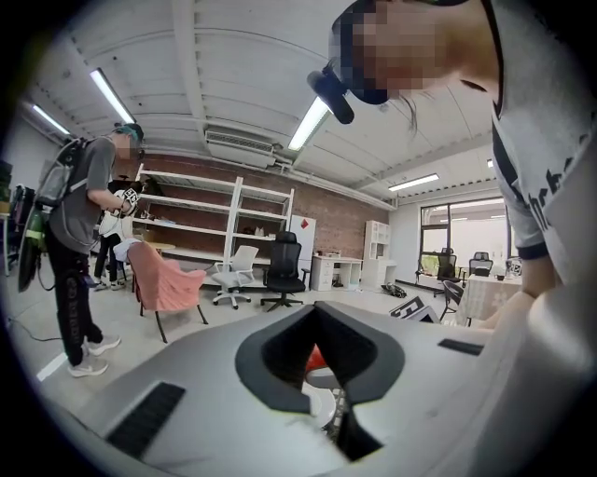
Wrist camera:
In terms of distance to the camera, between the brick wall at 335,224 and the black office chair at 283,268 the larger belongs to the brick wall.
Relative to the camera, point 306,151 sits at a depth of 2.32 m.
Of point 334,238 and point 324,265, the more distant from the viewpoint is point 334,238.
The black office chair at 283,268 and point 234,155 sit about 2.23 m from each other.
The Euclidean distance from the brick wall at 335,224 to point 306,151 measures 1.85 m.
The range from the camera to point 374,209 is 4.12 m.
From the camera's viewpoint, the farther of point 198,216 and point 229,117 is point 198,216.
